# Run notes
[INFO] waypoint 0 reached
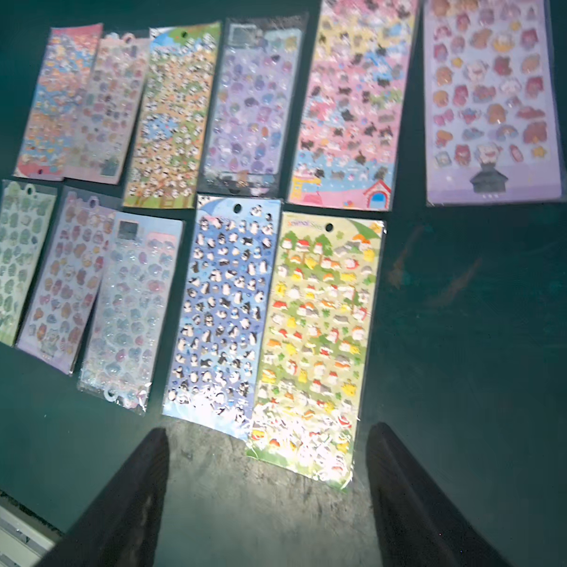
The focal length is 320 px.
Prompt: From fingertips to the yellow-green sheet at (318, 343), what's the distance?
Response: about 0.210m

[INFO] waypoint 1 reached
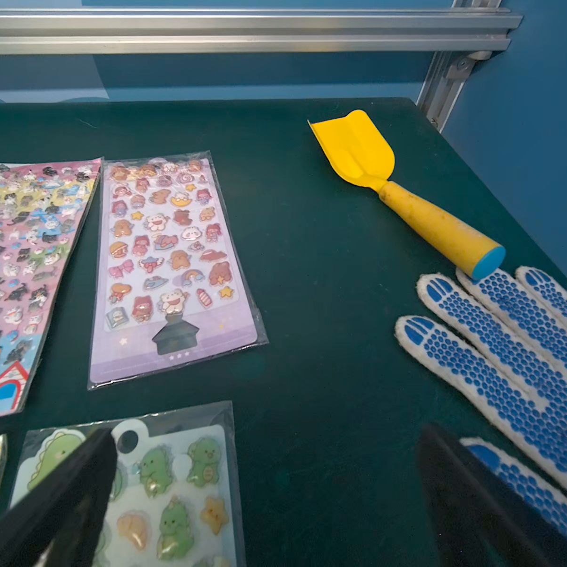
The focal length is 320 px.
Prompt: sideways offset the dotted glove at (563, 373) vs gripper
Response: right: 0.180m

